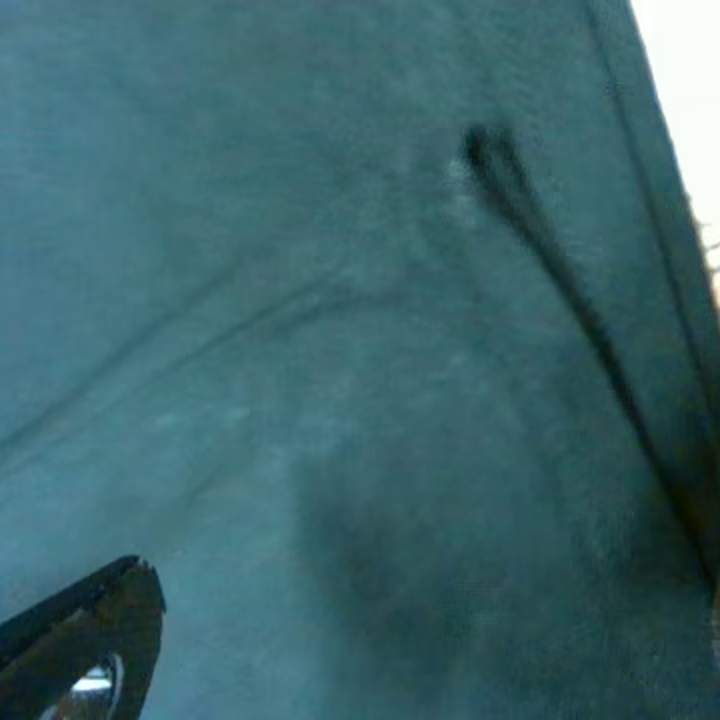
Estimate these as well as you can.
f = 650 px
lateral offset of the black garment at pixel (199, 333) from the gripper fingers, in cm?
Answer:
5.1 cm left
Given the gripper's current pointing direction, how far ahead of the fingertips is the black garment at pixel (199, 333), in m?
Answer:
around 0.057 m
